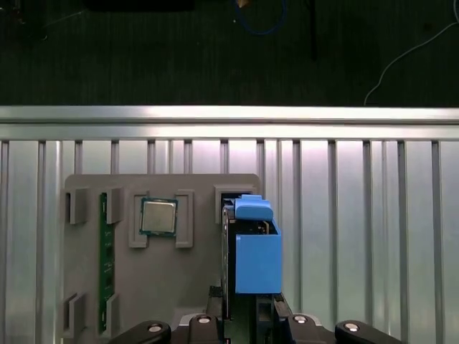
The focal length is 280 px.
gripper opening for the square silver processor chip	3.3cm
